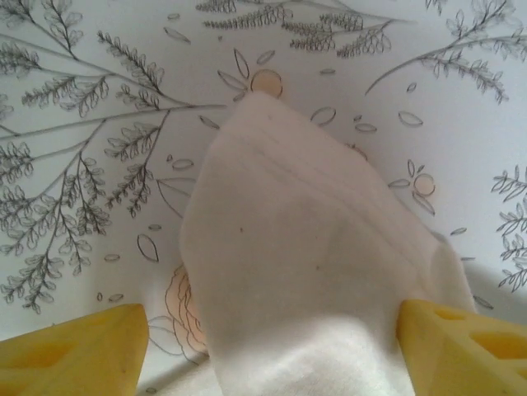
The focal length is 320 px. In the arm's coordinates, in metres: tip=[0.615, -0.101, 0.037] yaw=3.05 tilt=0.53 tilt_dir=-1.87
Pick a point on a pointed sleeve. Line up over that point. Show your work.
Pointed sleeve: at (288, 239)
Spot straight below the gripper: (272, 316)
Gap right in the picture: about 0.005 m
Gap up in the picture: about 0.023 m
Picture right, in the arm's axes = (cos(yaw), sin(yaw)) = (cos(3.05), sin(3.05)) = (-0.996, 0.091)
Picture up, in the arm's axes = (-sin(yaw), cos(yaw)) = (-0.091, -0.996)
Move = gap right * picture right + gap up * picture up = 0.005 * (-0.996, 0.091) + 0.023 * (-0.091, -0.996) = (-0.007, -0.022) m
Target = tip + move = (0.615, -0.101) + (-0.007, -0.022) = (0.608, -0.123) m
Distance to move = sqrt((-0.007)^2 + (-0.022)^2) = 0.023 m
Already lined up (within 0.02 m)? 0.023 >= 0.02, so no
